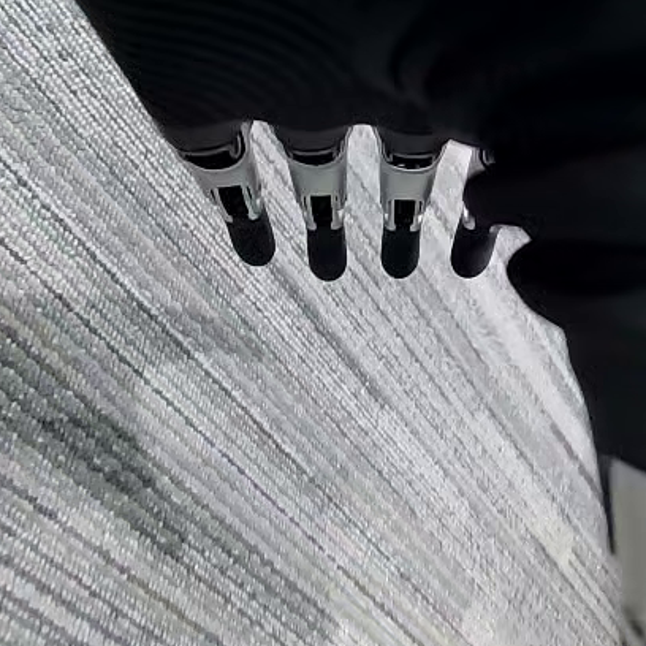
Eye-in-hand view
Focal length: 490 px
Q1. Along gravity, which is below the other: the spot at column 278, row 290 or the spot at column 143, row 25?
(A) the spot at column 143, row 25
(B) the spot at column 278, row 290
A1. (B) the spot at column 278, row 290

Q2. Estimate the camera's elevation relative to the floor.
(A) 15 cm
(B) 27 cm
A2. (B) 27 cm

